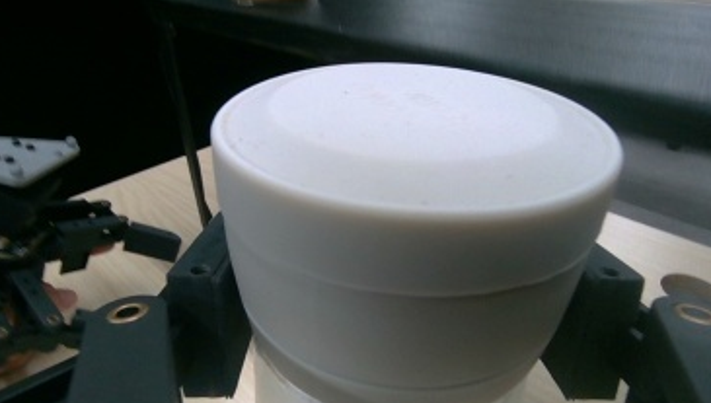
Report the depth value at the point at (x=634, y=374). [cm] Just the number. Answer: 7.4
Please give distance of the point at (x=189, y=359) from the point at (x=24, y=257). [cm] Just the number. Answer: 22.0
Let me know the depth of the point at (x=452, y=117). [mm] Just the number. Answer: 72
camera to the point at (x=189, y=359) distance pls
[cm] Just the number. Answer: 7.6
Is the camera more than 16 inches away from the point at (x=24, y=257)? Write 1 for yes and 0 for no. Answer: 0
